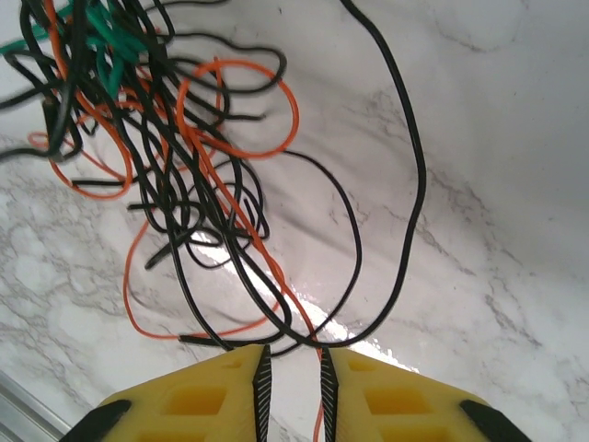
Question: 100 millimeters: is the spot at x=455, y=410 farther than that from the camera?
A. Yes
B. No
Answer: B

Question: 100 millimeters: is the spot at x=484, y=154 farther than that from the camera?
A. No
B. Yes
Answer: B

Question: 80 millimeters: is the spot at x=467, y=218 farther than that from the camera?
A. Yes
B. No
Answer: A

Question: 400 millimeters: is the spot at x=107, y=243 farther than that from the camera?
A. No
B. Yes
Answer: A

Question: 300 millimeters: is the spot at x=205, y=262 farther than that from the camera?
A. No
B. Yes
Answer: A

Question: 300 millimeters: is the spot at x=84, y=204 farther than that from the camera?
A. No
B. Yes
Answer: A

